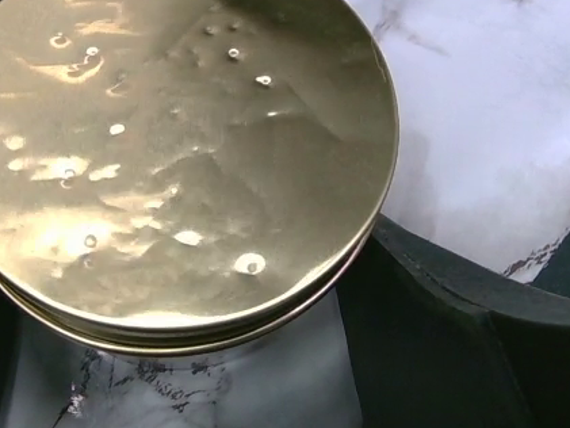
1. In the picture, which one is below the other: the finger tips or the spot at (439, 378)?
the spot at (439, 378)
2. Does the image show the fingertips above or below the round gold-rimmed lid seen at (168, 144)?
below
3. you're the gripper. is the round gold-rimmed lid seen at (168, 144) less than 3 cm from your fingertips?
no
